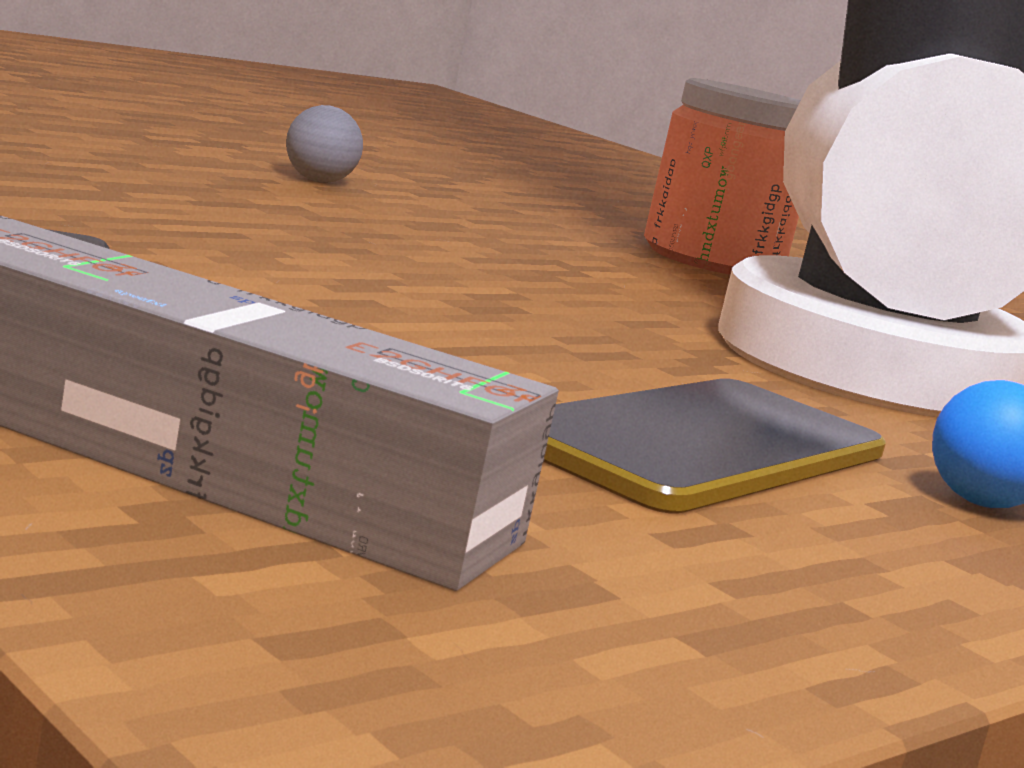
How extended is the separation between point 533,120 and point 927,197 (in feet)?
2.780

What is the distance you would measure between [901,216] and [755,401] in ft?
0.375

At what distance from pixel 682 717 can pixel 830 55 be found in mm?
3526

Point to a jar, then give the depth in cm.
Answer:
(723, 178), 86.4 cm

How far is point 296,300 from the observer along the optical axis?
2.048 feet

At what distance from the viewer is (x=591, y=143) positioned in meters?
1.373

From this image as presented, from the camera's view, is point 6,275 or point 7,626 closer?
point 7,626

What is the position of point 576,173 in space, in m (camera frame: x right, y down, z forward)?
(0.047, -0.153, 1.162)

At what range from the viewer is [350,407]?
38.2cm

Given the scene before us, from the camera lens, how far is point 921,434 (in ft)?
2.046

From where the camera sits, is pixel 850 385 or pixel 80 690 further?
pixel 850 385

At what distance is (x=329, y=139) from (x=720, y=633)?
1.777 ft

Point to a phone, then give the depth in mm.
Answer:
(701,443), 517 mm

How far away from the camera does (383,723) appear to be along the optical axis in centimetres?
31.2

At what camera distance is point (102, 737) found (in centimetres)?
28.6

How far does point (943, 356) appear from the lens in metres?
0.644

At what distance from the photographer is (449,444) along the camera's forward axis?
0.374 m

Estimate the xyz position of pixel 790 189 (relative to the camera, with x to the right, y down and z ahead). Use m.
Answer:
(0.127, -0.089, 0.729)

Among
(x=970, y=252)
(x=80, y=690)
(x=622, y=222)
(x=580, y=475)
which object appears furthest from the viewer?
(x=622, y=222)
